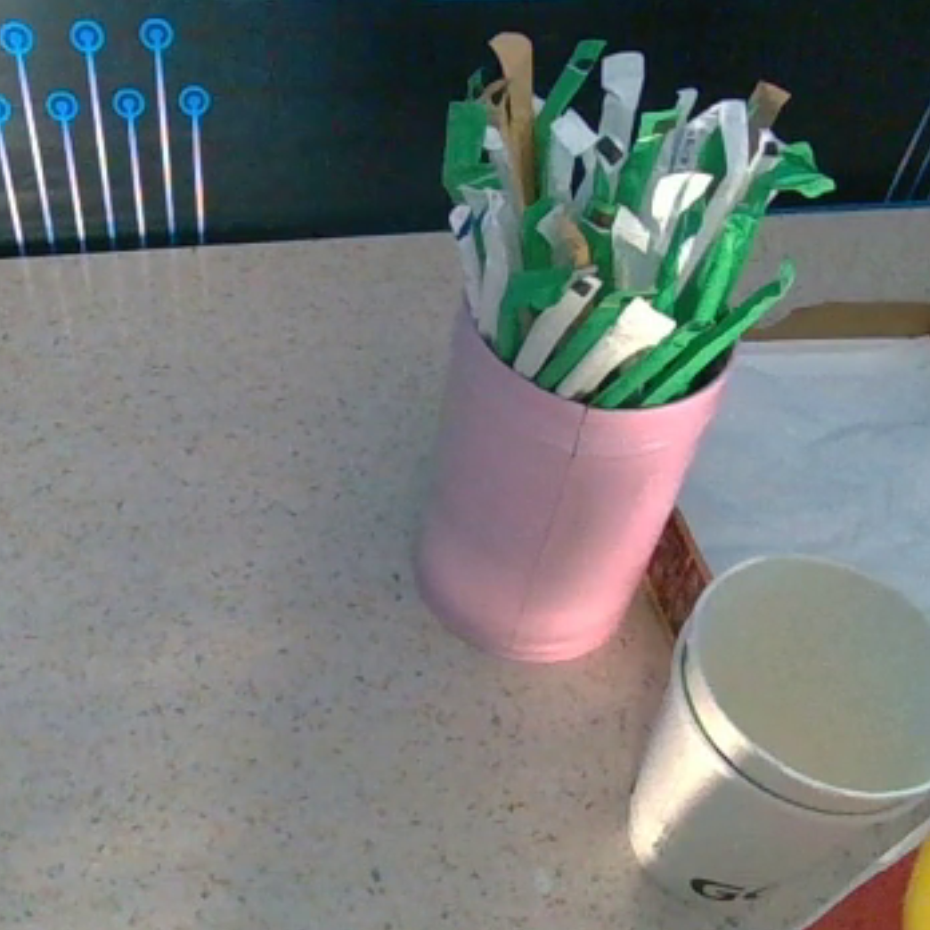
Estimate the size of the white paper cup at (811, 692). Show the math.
Actual size ≈ 12.4 cm
Opposite edges: (630, 805), (928, 620)
Size in pixels = sqrt((928 - 630)^2 + (805 - 620)^2) = 351 px
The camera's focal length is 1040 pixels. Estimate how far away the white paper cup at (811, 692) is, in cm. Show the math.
Distance from the camera = focal length * actual size / size in pixels = 1040 * 12.4 / 351 = 36.7 cm
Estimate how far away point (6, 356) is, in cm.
56.6
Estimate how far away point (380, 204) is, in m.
0.68
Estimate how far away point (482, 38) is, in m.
0.61
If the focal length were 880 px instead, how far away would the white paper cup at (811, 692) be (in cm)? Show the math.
Distance from the camera = focal length * actual size / size in pixels = 880 * 12.4 / 351 = 31.1 cm
